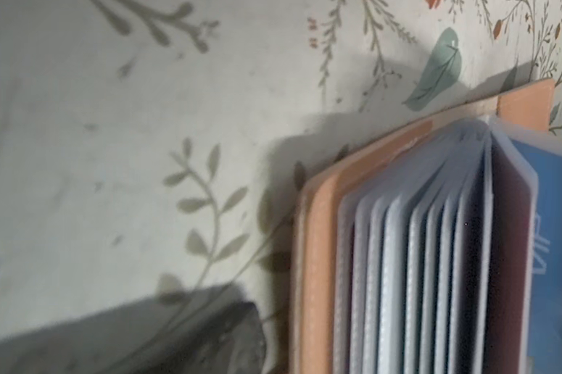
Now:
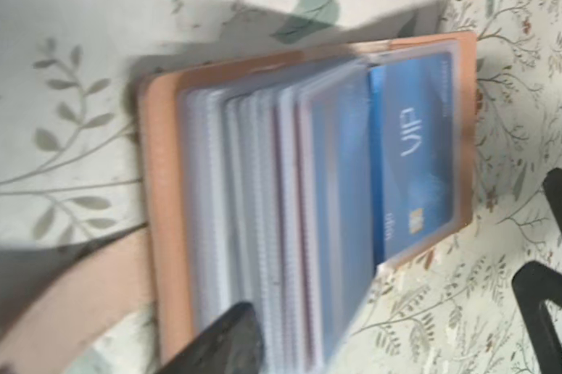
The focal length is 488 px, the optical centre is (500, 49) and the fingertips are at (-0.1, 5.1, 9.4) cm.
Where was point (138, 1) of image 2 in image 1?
[286, 74]
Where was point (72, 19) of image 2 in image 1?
[213, 108]
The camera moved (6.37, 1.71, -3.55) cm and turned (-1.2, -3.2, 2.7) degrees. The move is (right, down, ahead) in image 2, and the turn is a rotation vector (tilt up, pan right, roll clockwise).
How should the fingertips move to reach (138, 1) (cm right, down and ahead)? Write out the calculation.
Match in image 1: (286, 74)
Lens distortion: small
Corrected for the turn = (286, 74) rotated by (1.2, 3.2, -2.7) degrees = (319, 73)
Parallax in x = 319 − 138 = 181 px
Pixels from centre = 319 − 500 = -181 px
Depth = (focal length × move right − pixels from centre × move ahead) ÷ parallax = (488 × 6.37 − (-181) × (-3.55)) ÷ 181 = (3108.56 − 642.55) ÷ 181 = 2466.01 ÷ 181 = 13.6 cm
Right of the camera = (x − centre x) × depth ÷ focal length = (138 − 500) × 13.6 ÷ 488 = -10.1 cm
Down from the camera = (y − centre y) × depth ÷ focal length = (1 − 49) × 13.6 ÷ 488 = -1.3 cm
Offset = (right, down, depth) − fingertips = (-10.1, -1.3, 13.6) − (-0.1, 5.1, 9.4) = (-10.0, -6.4, 4.2) cm
Between the fingers? no
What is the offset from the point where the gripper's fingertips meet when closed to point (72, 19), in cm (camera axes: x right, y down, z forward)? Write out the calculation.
Match in image 1: (213, 108)
Lens distortion: small
Corrected for the turn = (213, 108) rotated by (1.2, 3.2, -2.7) degrees = (252, 108)
Parallax in x = 252 − 72 = 180 px
Pixels from centre = 252 − 500 = -248 px
Depth = (focal length × move right − pixels from centre × move ahead) ÷ parallax = (488 × 6.37 − (-248) × (-3.55)) ÷ 180 = (3108.56 − 880.4) ÷ 180 = 2228.16 ÷ 180 = 12.4 cm
Right of the camera = (x − centre x) × depth ÷ focal length = (72 − 500) × 12.4 ÷ 488 = -10.9 cm
Down from the camera = (y − centre y) × depth ÷ focal length = (19 − 49) × 12.4 ÷ 488 = -0.8 cm
Offset = (right, down, depth) − fingertips = (-10.9, -0.8, 12.4) − (-0.1, 5.1, 9.4) = (-10.8, -5.9, 3.0) cm
Between the fingers? no
